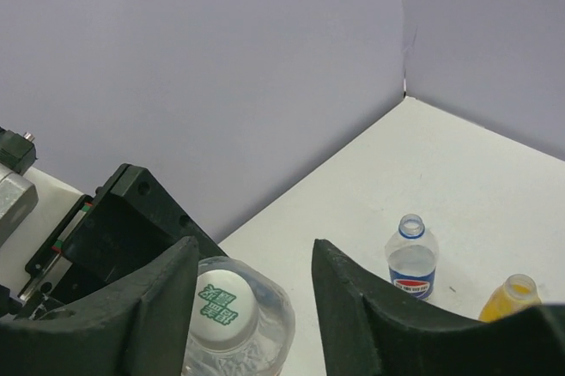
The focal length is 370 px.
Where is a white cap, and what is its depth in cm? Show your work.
Pixel: (224, 318)
Edges: (219, 350), (232, 272)
Span in the image = sqrt((232 - 219)^2 + (350 - 272)^2) = 79 px
Real span: about 3.1 cm
Depth = focal length * real span / span in the image = 370 * 3.1 / 79 = 14.5 cm
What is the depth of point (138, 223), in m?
0.222
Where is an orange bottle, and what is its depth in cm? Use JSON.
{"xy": [514, 296], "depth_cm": 39.1}
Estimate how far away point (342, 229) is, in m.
0.753
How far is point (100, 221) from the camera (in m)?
0.206
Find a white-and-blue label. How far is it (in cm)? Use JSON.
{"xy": [416, 285], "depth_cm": 52.4}
